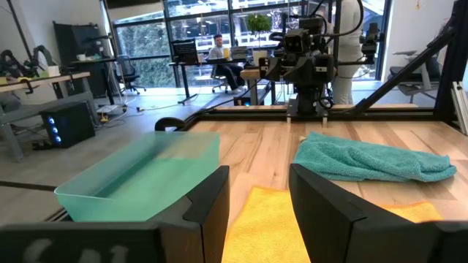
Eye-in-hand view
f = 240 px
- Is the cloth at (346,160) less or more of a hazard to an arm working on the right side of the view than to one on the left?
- more
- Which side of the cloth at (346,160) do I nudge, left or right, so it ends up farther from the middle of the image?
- left
